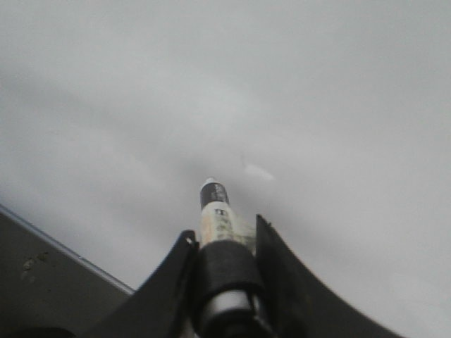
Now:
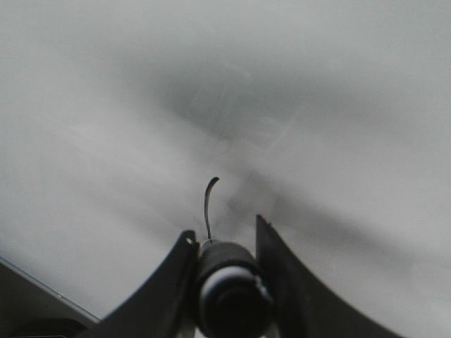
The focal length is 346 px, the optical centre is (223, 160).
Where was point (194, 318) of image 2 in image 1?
on the gripper
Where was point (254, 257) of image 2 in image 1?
on the gripper
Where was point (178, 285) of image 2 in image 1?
on the gripper
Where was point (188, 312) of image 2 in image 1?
on the gripper
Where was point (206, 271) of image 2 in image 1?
on the gripper
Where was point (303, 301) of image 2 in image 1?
on the gripper
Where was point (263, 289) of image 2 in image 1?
on the gripper
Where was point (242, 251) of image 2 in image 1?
on the gripper
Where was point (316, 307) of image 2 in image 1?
on the gripper
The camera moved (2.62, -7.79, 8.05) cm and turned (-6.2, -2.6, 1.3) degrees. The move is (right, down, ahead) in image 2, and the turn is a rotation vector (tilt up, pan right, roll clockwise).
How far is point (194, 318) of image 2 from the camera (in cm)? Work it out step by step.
Same point in image 1: it moves with the camera, so can't triangulate
Estimated depth ≈ 6.7 cm
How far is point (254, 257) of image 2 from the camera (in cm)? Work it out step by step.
Same point in image 1: it moves with the camera, so can't triangulate
Estimated depth ≈ 9.3 cm
